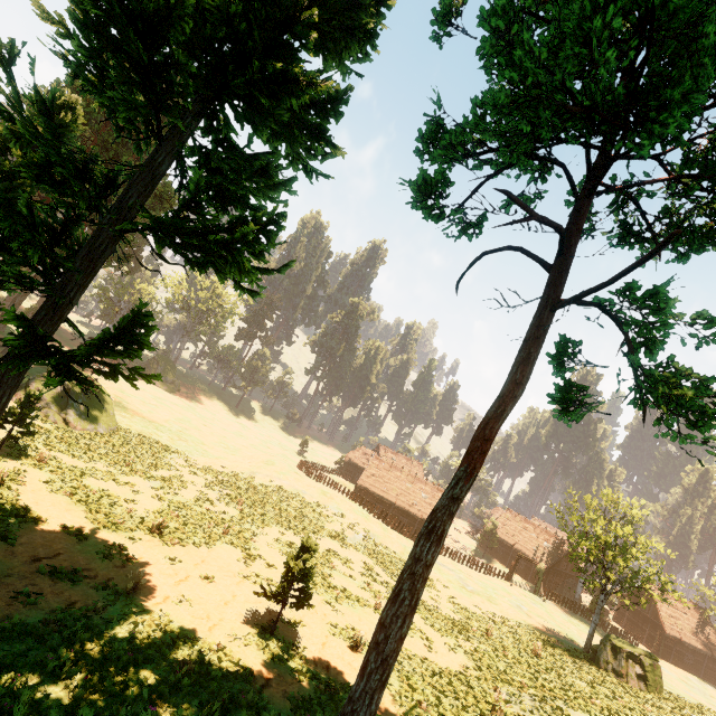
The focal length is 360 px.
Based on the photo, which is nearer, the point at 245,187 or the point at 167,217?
the point at 167,217

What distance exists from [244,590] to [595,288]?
17820mm

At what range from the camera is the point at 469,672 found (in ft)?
56.6

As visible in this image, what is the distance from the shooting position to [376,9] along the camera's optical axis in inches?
540

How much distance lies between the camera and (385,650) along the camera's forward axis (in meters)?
8.69

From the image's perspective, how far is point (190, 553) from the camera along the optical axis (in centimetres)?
1736

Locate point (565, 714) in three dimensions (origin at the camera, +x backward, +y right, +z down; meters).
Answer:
(-14.94, 8.66, 14.87)

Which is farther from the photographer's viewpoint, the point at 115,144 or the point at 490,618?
the point at 115,144

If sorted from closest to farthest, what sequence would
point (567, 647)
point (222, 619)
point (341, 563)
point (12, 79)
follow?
point (12, 79) < point (222, 619) < point (341, 563) < point (567, 647)

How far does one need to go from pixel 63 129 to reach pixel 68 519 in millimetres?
17740

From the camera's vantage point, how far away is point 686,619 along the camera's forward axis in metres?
49.0

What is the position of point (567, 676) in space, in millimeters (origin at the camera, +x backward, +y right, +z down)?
(-20203, 11838, 17962)

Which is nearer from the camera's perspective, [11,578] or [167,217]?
[167,217]

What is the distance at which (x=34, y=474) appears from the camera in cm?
1839

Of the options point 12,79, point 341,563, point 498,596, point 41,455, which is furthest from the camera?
point 498,596

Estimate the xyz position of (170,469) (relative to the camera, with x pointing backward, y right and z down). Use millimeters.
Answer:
(-28719, -15032, 8930)

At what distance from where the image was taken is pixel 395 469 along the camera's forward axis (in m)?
56.3

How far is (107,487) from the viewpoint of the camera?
20.8 meters

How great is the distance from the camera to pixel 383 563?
31.1 metres

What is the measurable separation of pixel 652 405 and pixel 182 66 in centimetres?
1563

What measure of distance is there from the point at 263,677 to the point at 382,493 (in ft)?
142

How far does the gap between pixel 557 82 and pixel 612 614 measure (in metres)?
75.4

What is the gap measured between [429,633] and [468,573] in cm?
2254
